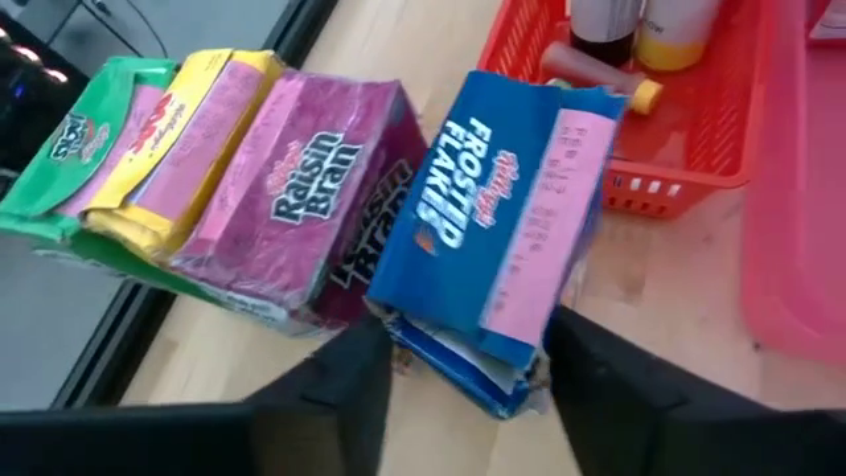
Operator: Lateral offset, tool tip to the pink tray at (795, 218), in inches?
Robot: 5.9 in to the right.
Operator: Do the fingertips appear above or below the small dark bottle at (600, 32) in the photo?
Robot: Below.
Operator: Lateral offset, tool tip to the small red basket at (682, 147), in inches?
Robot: 4.6 in to the right.
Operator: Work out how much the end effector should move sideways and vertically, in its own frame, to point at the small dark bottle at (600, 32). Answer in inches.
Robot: 3.1 in to the right, 3.2 in up.
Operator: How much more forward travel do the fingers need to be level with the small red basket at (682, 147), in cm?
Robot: 12.0 cm.
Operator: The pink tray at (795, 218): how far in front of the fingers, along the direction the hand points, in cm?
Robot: 8.1 cm.
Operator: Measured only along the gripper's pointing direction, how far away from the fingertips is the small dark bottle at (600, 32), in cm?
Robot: 14.8 cm.
